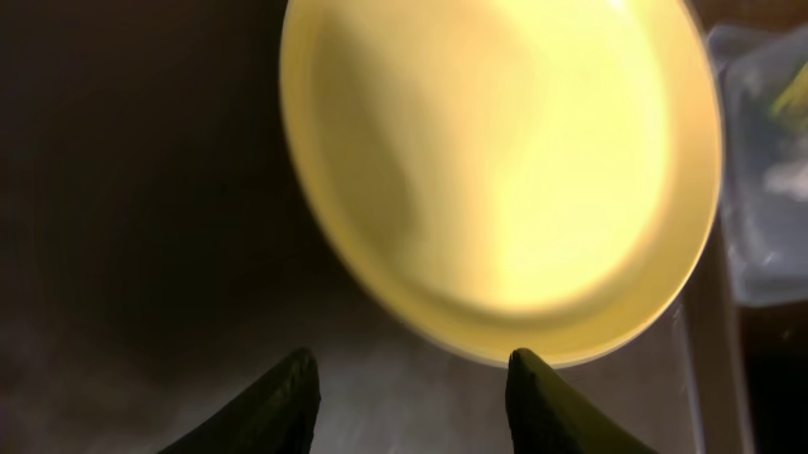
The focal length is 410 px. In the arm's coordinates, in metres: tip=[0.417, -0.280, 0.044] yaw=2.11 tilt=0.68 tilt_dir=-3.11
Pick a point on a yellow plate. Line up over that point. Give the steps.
Yellow plate: pixel (503, 130)
Spot straight below the gripper: (354, 343)
Offset right in the image ≈ 0.056 m
Offset up in the image ≈ 0.080 m
Image right, in the arm's axes = (cos(yaw), sin(yaw)) = (cos(2.11), sin(2.11)) = (-0.513, 0.858)
Image up, in the arm's axes = (-sin(yaw), cos(yaw)) = (-0.858, -0.513)
Move = offset right × image right + offset up × image up = 0.056 × (-0.513, 0.858) + 0.080 × (-0.858, -0.513) = (-0.097, 0.007) m
Goal = tip + move = (0.417, -0.280) + (-0.097, 0.007) = (0.320, -0.273) m
Length of the move = √((-0.097)² + 0.007²) = 0.097 m
Already lined up (within 0.02 m)? 0.097 ≥ 0.02, so no
